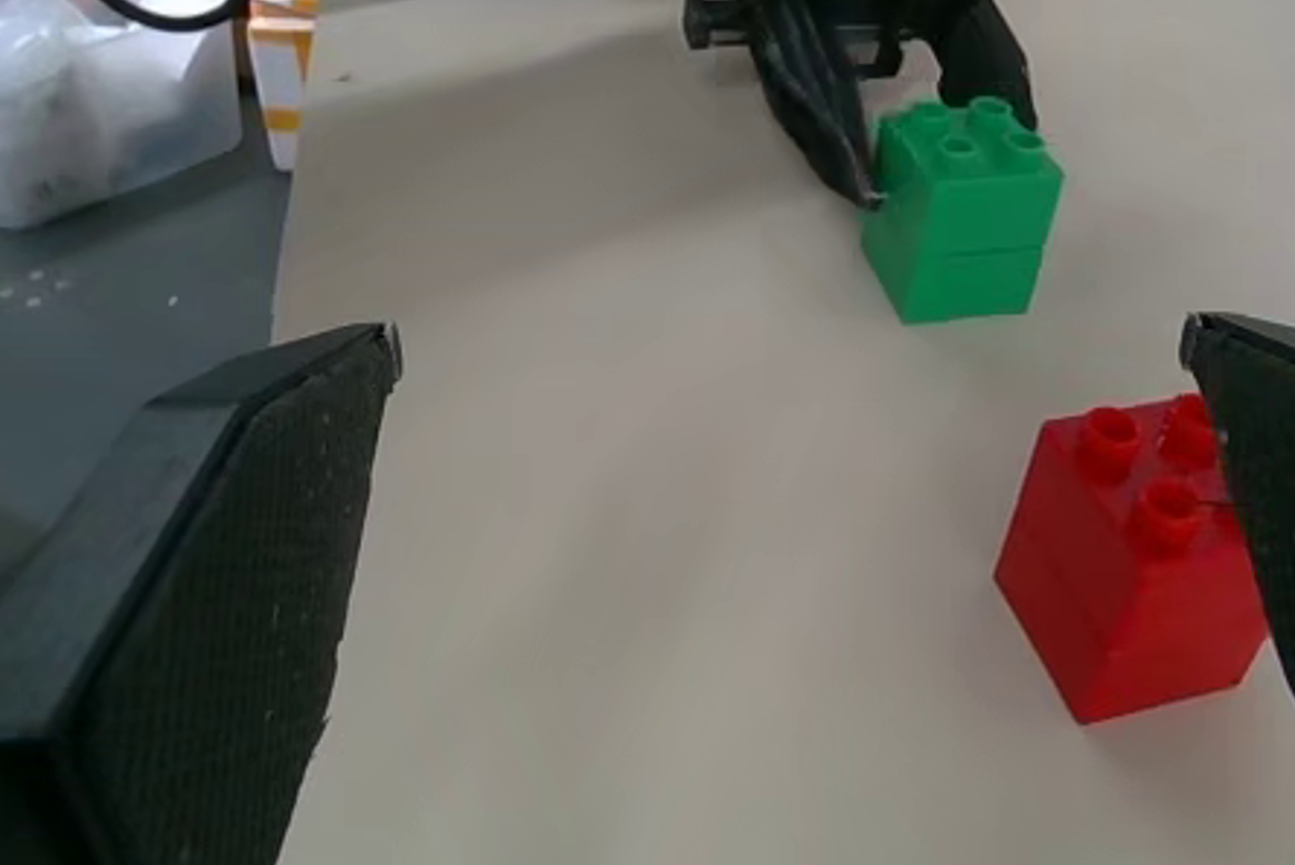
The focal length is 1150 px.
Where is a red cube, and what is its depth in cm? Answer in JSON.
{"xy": [1127, 575], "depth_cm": 16.2}
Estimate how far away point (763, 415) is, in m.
0.232
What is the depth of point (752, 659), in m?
0.184
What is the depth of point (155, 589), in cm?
6.1
